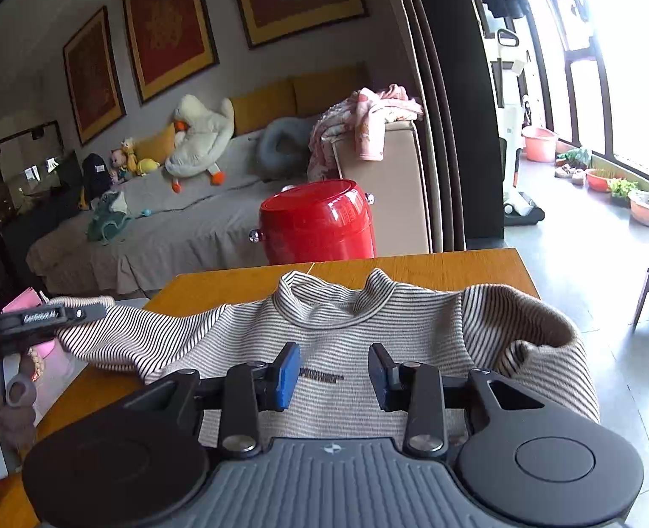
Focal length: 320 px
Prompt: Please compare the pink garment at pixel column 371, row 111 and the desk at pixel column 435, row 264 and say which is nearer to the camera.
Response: The desk.

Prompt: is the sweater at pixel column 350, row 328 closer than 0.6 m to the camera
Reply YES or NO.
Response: YES.

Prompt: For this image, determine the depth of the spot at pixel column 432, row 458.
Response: About 0.051 m.

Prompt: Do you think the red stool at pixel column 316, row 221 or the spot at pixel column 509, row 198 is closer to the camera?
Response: The red stool at pixel column 316, row 221.

